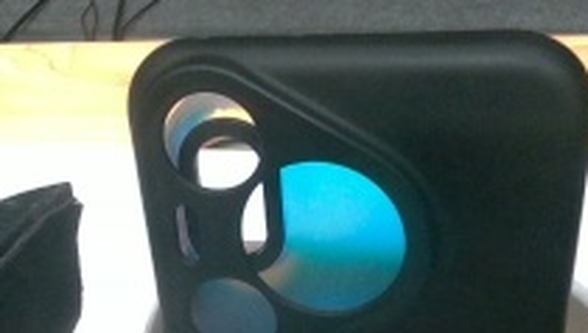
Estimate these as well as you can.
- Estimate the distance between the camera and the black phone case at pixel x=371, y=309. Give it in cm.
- 11.0 centimetres
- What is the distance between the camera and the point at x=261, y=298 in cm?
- 11.2 centimetres
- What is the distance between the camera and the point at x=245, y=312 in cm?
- 11.3 centimetres
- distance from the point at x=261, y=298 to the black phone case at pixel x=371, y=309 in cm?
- 2.0 centimetres
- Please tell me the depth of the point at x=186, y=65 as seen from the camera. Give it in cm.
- 9.9 centimetres
